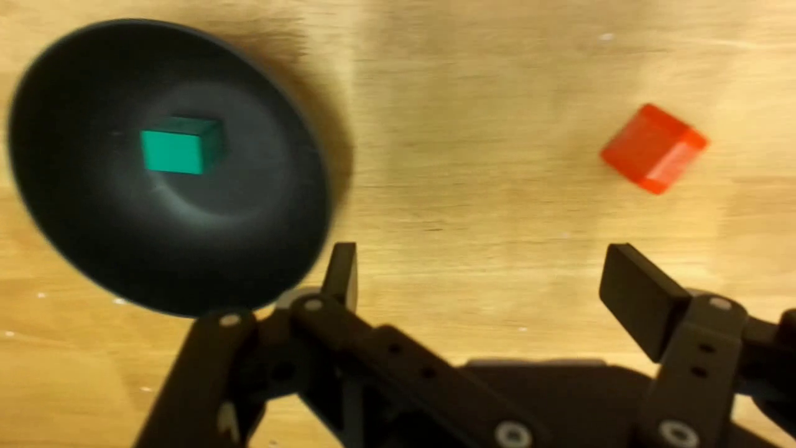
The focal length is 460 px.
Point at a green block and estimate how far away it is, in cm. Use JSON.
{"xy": [183, 142], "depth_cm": 25.9}
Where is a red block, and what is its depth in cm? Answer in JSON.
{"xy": [653, 148], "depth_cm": 26.1}
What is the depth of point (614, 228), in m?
0.318
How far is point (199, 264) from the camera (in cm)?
30.8
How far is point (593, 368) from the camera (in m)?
0.095
